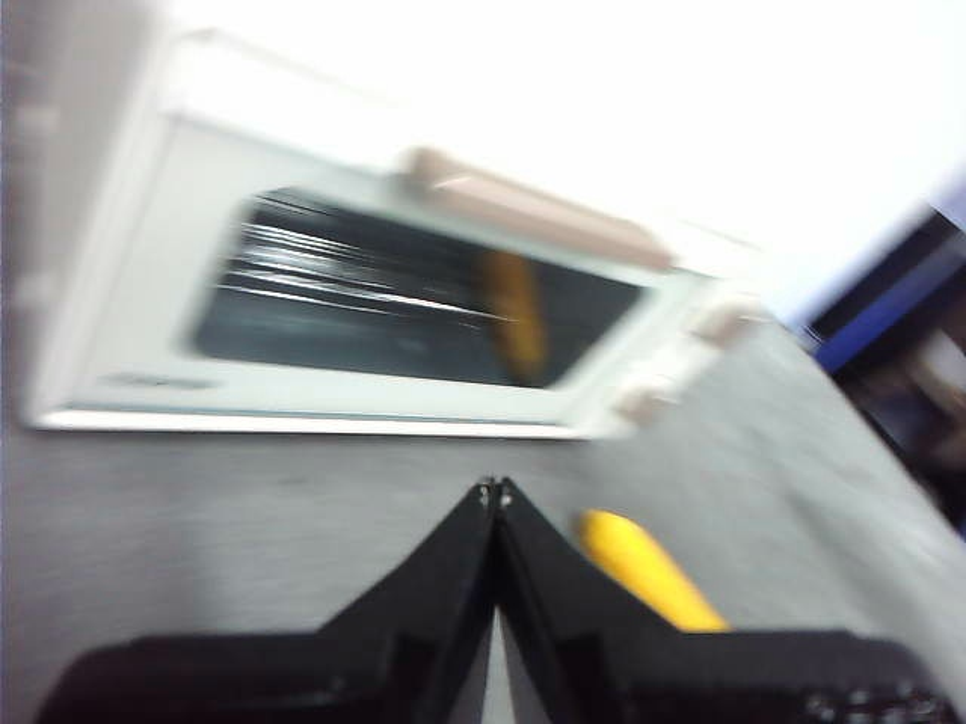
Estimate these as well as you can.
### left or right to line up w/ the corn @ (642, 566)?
Confirmed: right.

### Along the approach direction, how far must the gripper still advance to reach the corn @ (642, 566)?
The corn @ (642, 566): 9.2 in.

